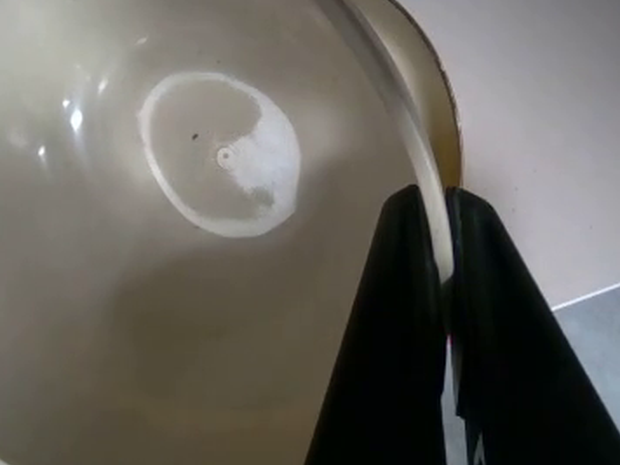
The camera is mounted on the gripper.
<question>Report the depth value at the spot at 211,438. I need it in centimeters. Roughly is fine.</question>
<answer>16 centimetres</answer>
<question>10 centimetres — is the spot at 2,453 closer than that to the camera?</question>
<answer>Nope</answer>
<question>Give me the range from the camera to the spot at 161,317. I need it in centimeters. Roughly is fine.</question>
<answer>19 centimetres</answer>
